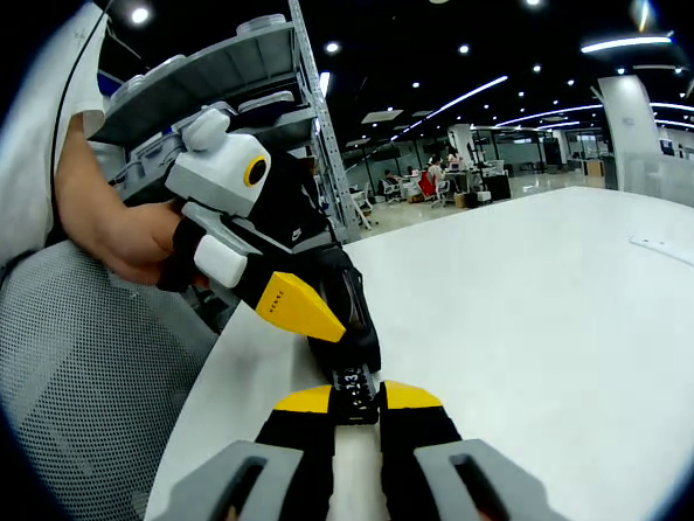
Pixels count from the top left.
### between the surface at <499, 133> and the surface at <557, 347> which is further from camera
the surface at <499, 133>

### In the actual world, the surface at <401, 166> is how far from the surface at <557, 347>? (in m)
6.19 m

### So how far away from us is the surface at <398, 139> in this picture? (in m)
5.57 m

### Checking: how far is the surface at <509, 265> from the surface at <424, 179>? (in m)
5.18 m

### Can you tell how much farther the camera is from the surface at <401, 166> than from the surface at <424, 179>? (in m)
0.80 m

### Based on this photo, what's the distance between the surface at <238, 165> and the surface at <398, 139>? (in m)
6.32 m

